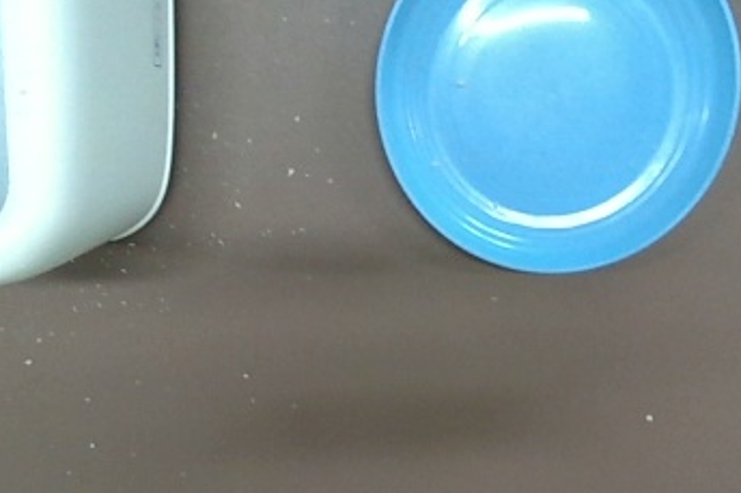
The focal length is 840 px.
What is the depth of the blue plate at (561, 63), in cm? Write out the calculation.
Actual size: about 19.6 cm
Edge pixels: (378, 82), (739, 82)
Apparent size = 739 - 378 = 361 px
Distance = focal length * actual size / apparent size = 840 * 19.6 / 361 = 45.6 cm
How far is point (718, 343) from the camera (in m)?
0.523
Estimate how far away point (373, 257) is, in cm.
49.6
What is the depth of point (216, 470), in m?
0.532
